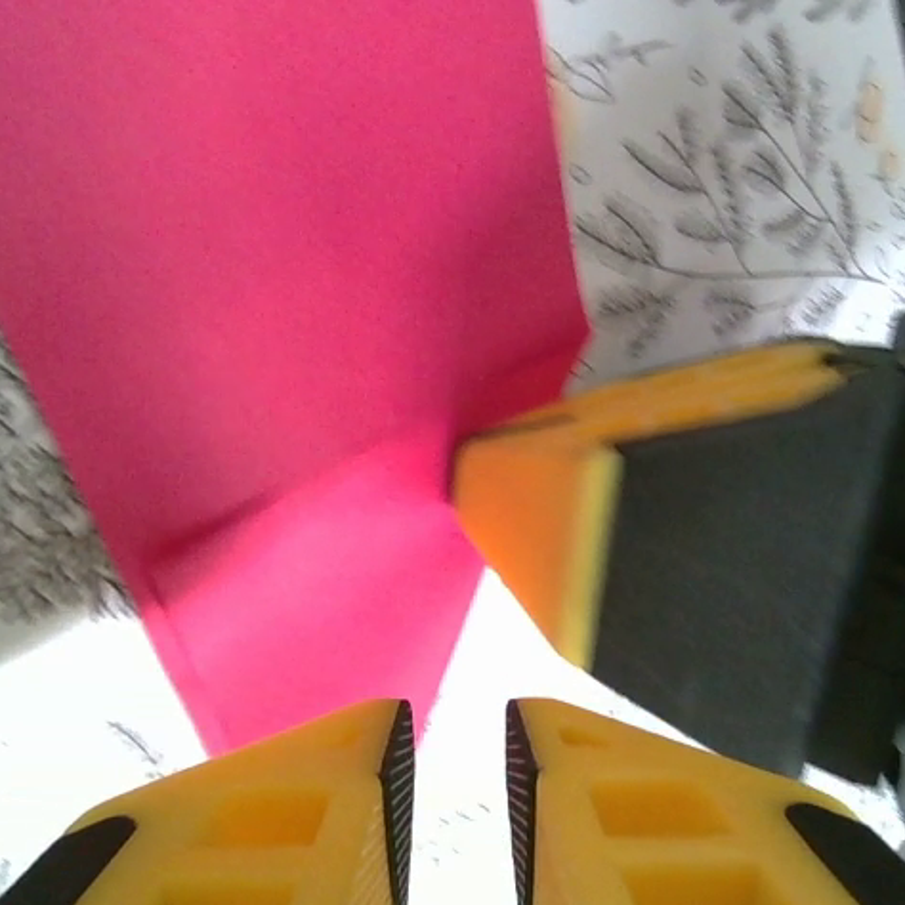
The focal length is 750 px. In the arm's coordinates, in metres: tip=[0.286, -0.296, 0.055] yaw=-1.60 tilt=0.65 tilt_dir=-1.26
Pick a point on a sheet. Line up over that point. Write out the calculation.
Sheet: at (270, 287)
Where the gripper would land: (314, 613)
Offset right in the image ~ -0.004 m
Offset up in the image ~ 0.054 m
Image right, in the arm's axes = (cos(yaw), sin(yaw)) = (cos(-1.60), sin(-1.60)) = (-0.029, -1.000)
Image up, in the arm's axes = (-sin(yaw), cos(yaw)) = (1.000, -0.029)
Move = offset right * image right + offset up * image up = -0.004 * (-0.029, -1.000) + 0.054 * (1.000, -0.029) = (0.054, 0.002) m
New position = tip + move = (0.286, -0.296) + (0.054, 0.002) = (0.340, -0.294) m
Length of the move = sqrt(0.054**2 + 0.002**2) = 0.054 m
Lined up before moving (within 0.02 m)? 0.054 >= 0.02, so no
